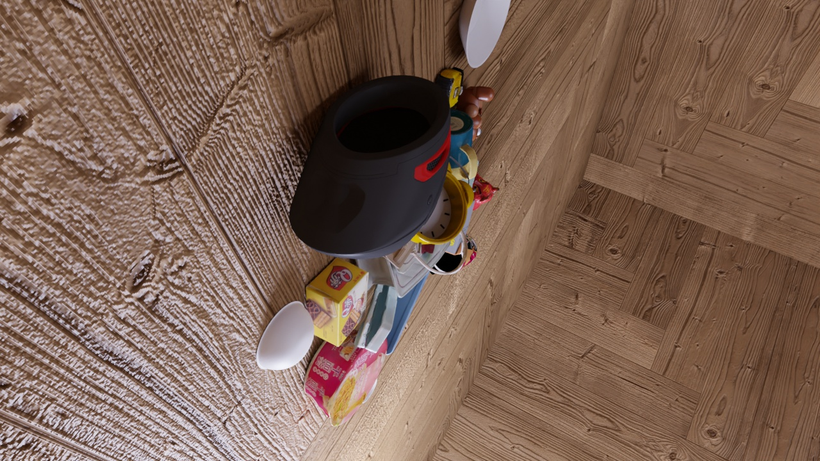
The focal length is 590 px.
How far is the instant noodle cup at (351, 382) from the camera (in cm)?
105.3
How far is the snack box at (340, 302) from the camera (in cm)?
91.9
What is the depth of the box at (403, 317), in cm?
119.7
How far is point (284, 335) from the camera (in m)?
0.839
